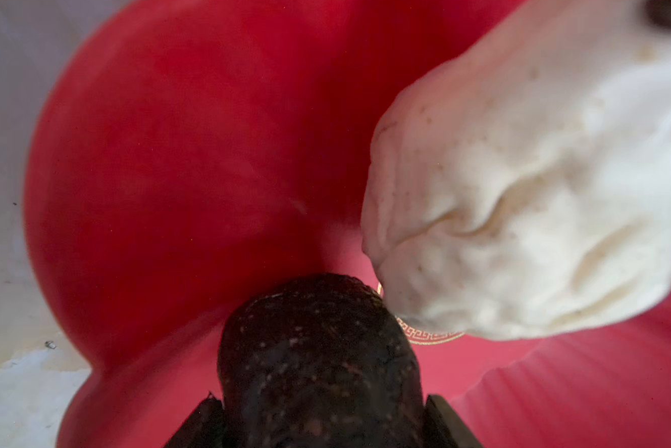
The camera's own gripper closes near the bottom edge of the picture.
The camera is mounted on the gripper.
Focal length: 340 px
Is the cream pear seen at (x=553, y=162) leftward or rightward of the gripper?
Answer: Right.
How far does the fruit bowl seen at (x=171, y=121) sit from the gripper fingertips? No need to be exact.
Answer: Approximately 3 in.
